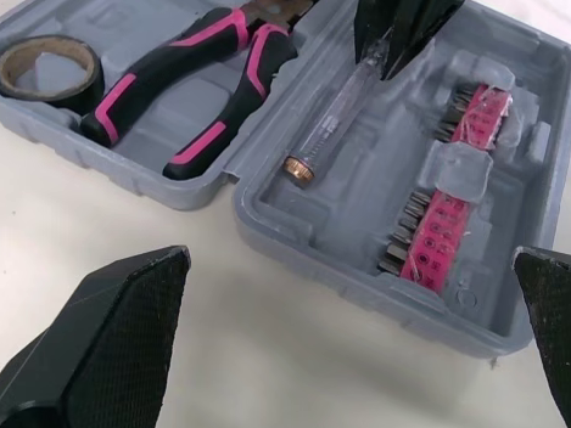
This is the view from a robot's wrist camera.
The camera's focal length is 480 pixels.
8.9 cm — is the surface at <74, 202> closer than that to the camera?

No

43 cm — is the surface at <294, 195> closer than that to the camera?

Yes

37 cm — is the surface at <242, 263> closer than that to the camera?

Yes

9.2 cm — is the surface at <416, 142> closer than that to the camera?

No

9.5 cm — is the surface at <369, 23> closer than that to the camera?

No

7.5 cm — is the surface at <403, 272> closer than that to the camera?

No

